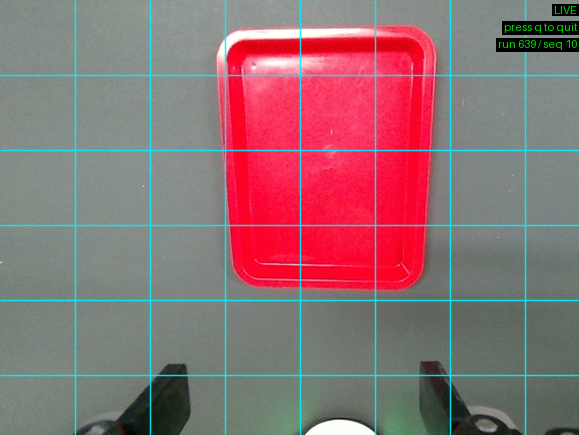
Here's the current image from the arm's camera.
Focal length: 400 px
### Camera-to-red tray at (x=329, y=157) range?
53.3 centimeters

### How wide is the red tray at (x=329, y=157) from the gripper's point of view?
26.7 centimeters

